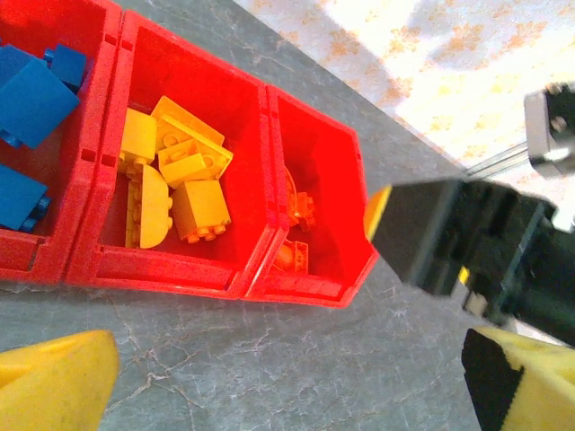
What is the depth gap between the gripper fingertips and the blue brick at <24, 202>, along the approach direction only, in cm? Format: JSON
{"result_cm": 11.0}
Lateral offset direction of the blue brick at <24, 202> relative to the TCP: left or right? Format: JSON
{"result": "left"}
